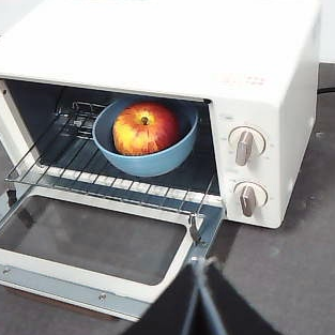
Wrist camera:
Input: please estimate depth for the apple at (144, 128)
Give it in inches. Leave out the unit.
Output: 20.4
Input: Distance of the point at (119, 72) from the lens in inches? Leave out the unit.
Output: 19.5
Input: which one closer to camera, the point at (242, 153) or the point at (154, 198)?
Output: point at (242, 153)
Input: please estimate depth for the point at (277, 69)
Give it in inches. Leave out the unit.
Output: 17.9
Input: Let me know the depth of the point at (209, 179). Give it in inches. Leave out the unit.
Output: 22.8
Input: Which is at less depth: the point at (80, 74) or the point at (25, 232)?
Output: point at (80, 74)
